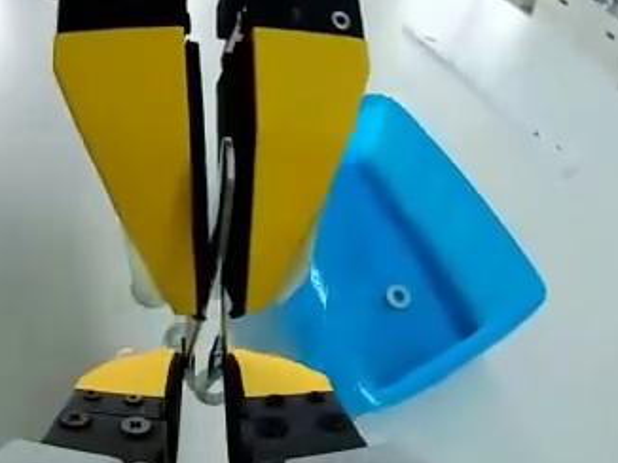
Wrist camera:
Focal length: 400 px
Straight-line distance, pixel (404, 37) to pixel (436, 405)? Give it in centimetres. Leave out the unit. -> 44.3
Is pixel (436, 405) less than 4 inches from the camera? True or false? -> false
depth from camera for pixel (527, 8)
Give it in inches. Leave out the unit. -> 98.3
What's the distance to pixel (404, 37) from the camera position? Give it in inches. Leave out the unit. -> 18.6
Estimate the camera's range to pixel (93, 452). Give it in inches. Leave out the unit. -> 2.2
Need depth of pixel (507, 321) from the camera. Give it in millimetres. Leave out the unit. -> 170
